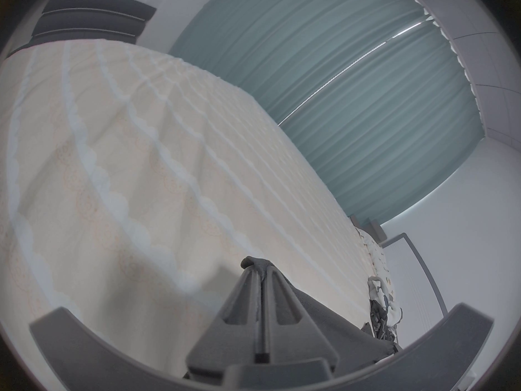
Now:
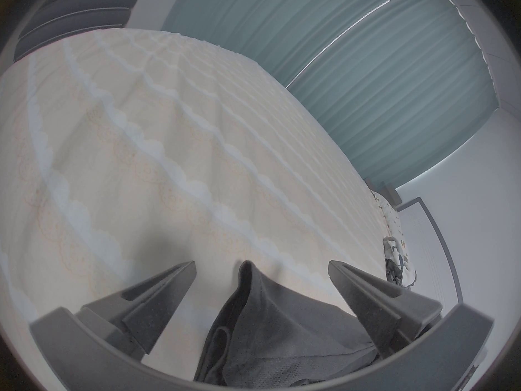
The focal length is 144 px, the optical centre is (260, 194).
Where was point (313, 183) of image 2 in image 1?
[296, 233]
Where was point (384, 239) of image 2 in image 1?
[369, 279]
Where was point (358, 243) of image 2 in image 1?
[340, 292]
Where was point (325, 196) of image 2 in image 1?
[308, 246]
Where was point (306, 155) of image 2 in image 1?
[291, 200]
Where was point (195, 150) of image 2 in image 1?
[164, 207]
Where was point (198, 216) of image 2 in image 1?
[159, 288]
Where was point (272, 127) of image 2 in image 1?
[258, 171]
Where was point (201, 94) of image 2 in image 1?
[184, 134]
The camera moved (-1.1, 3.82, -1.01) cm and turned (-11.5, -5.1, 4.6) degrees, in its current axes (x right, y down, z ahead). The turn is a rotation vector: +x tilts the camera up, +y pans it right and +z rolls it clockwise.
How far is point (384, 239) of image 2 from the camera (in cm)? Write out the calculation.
Same point in image 1: (369, 279)
Lens distortion: too large to triangulate
Depth ≈ 61.9 cm
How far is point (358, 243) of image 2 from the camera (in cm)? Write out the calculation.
Same point in image 1: (340, 292)
Lens distortion: too large to triangulate
Depth ≈ 31.7 cm
